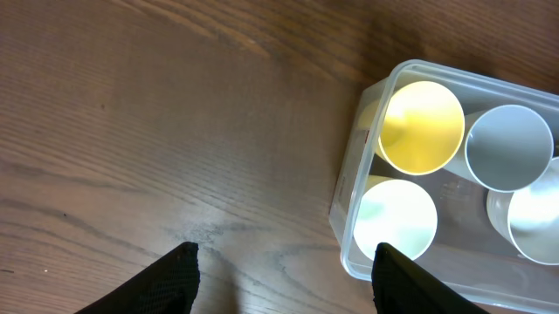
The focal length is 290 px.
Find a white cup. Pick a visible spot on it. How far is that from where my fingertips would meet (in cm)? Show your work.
Where the fingertips would meet: at (279, 257), depth ~ 9.5 cm
White cup: at (501, 158), depth ~ 27.5 cm
Forward = object depth - fingertip depth = 27.5 - 9.5 = 18.0 cm
Right of the fingertips ~ 21.6 cm
Down from the fingertips ~ -3.3 cm
Straight-line distance = sqrt(forward**2 + right**2 + down**2) = sqrt(18.0**2 + 21.6**2 + (-3.3)**2) = 28.3 cm
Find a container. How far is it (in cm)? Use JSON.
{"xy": [470, 257], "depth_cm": 35.3}
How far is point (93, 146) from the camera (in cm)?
30.2
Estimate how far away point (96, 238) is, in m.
0.315
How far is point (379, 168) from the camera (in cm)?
31.8
